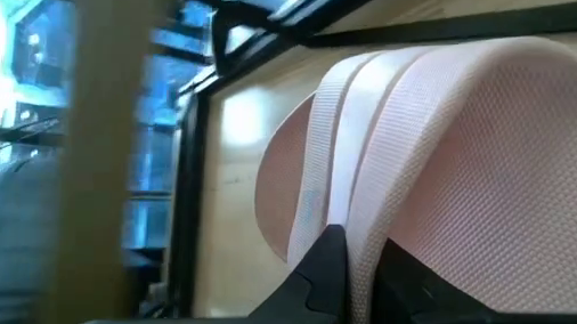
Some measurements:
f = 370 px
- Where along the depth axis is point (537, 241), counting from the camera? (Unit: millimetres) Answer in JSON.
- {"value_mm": 106}
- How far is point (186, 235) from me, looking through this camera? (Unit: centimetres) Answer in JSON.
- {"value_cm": 51.8}
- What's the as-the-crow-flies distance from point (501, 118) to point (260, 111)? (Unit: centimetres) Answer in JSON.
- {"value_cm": 29.1}
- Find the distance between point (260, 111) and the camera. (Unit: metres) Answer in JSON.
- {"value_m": 0.380}
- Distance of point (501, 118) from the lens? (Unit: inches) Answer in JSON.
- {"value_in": 4.2}
